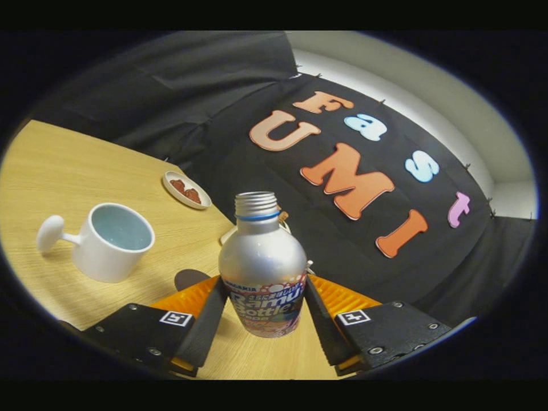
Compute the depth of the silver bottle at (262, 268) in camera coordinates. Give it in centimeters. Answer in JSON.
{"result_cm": 10.7}
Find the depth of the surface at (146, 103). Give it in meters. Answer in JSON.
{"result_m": 0.466}
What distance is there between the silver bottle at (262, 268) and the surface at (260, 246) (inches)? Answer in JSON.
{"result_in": 0.6}
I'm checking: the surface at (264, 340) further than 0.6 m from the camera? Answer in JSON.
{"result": false}
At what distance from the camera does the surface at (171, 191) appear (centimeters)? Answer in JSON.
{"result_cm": 49.2}
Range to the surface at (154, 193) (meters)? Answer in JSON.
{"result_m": 0.433}
